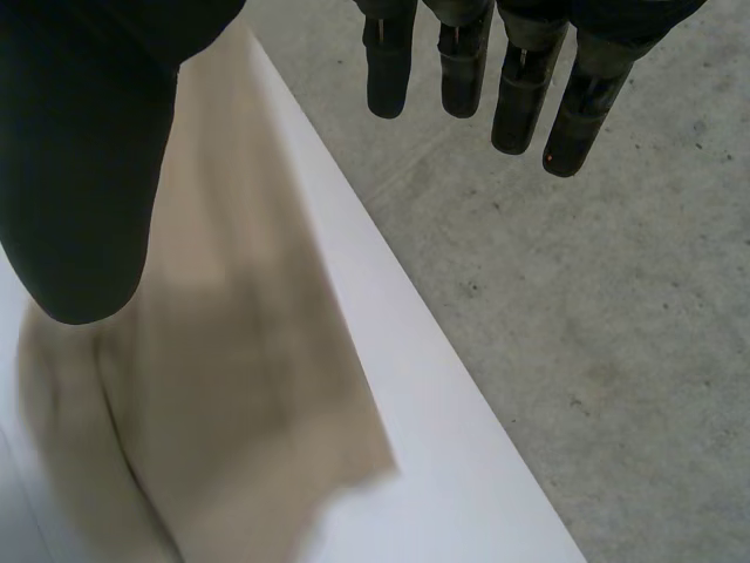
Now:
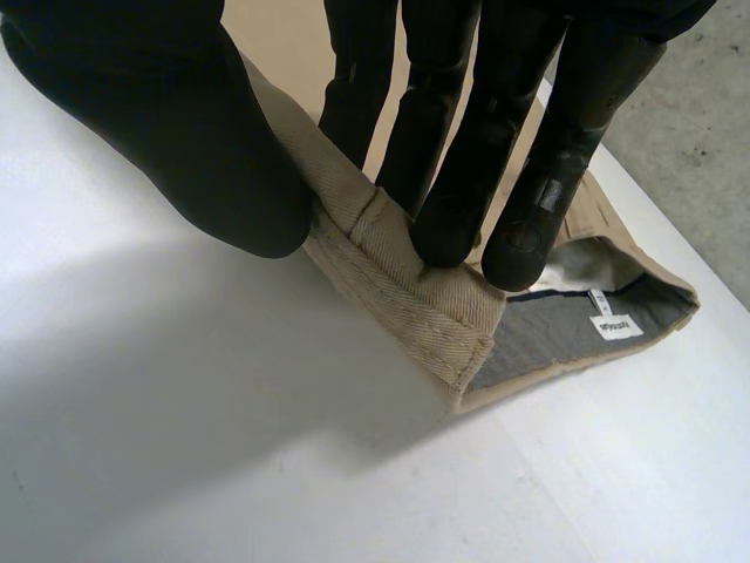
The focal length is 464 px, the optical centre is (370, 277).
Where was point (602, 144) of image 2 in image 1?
[401, 266]
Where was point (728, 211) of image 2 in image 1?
[491, 340]
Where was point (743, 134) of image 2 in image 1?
[502, 276]
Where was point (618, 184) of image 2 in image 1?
[403, 306]
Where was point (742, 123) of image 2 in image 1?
[501, 268]
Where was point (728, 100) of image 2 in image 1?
[491, 246]
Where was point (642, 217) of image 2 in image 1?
[420, 339]
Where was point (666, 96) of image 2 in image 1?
[449, 234]
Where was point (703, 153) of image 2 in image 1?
[474, 287]
